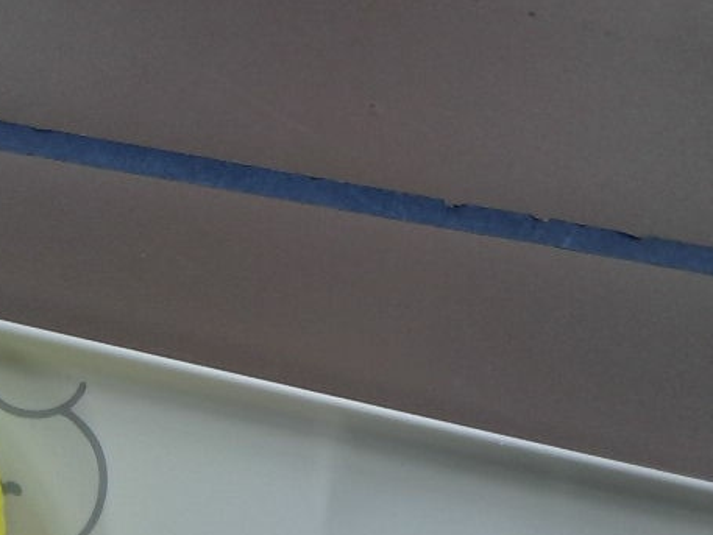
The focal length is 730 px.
Input: I need to know which is nearer the camera, the spot at pixel 613,3 or the spot at pixel 401,326.
Output: The spot at pixel 401,326.
